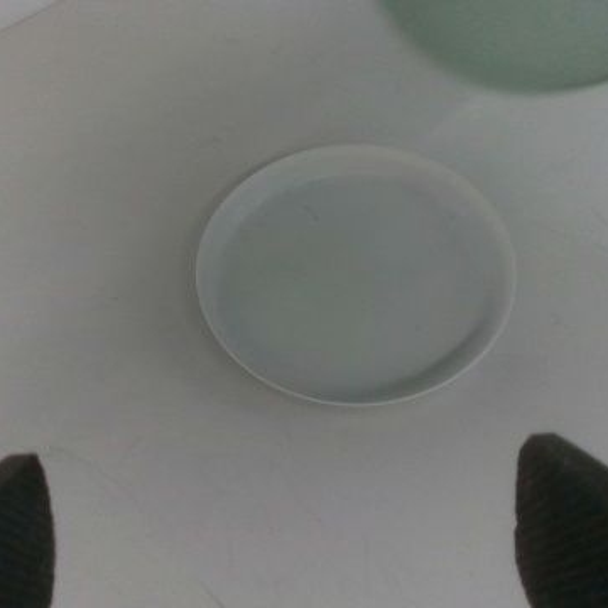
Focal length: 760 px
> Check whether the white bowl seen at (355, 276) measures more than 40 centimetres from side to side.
no
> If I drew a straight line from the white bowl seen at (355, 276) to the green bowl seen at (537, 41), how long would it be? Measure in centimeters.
approximately 16.1 centimetres
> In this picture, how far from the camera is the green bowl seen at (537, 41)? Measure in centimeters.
approximately 38.4 centimetres
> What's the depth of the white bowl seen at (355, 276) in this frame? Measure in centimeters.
approximately 46.4 centimetres
